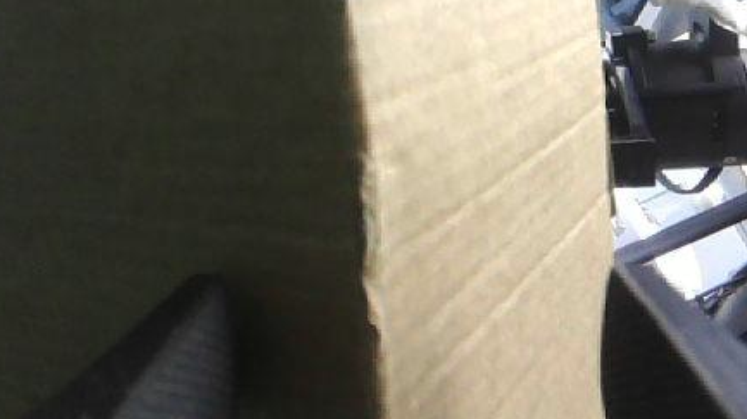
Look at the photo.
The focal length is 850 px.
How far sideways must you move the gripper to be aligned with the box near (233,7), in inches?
1.0 inches left to line up with the box near (233,7).
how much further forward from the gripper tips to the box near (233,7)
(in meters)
Roughly 0.006 meters ahead of the tips.
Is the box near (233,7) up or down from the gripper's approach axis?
To aim directly at the box near (233,7), the end effector must shift, in its own frame, up.
